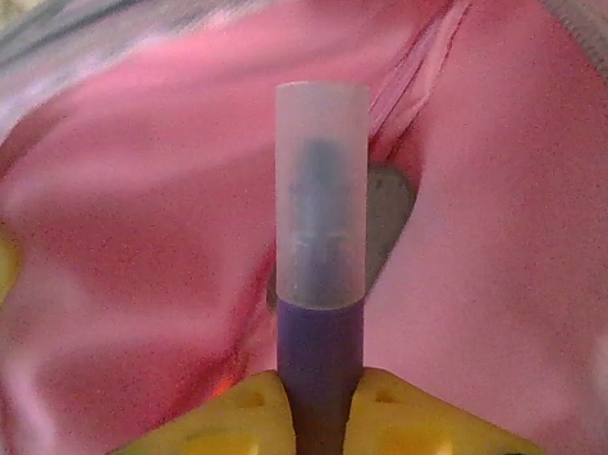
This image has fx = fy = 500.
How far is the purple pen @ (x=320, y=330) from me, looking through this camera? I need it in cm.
8.2
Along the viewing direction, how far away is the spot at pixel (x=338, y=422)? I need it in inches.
3.3
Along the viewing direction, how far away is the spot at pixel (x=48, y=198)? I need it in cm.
11.9
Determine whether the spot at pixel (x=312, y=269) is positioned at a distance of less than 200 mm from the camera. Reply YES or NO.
YES
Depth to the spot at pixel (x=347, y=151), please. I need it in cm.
7.9
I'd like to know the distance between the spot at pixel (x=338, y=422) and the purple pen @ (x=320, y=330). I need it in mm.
16
